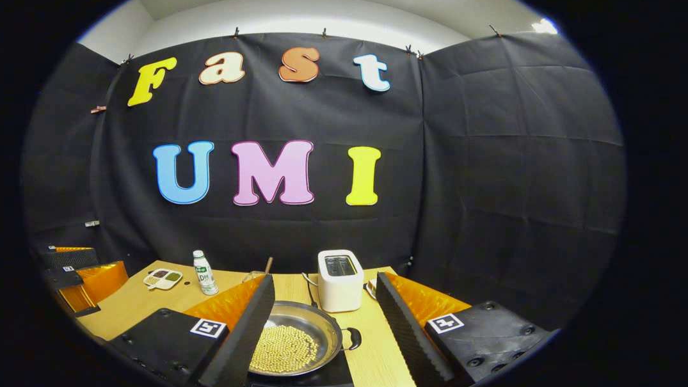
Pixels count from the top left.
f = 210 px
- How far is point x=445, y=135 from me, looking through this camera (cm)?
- 102.2 cm.
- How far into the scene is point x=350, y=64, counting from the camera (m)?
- 0.999 m.
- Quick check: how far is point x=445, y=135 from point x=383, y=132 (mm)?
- 363 mm.
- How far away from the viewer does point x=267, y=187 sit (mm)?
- 927 mm.
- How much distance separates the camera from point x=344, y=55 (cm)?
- 98.8 cm.
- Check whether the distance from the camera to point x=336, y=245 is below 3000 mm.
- Yes.
